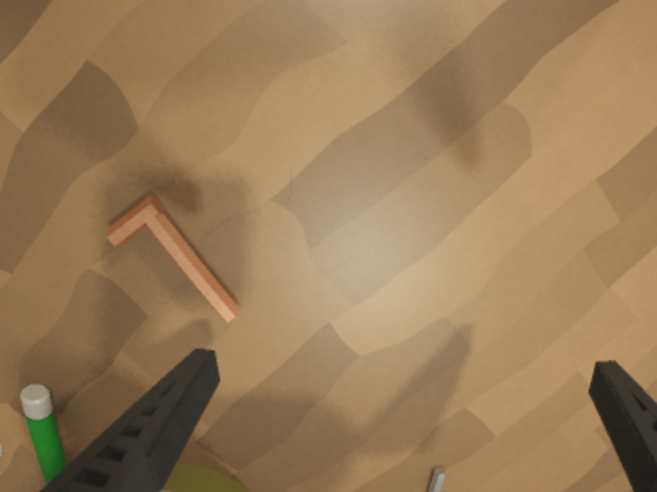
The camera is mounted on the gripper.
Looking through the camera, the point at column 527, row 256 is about 157mm away.
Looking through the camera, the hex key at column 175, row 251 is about 141mm away.
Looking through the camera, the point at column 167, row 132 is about 134mm away.
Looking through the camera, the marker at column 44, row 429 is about 157mm away.
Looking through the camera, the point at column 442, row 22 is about 128mm away.
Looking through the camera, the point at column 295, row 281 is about 154mm away.
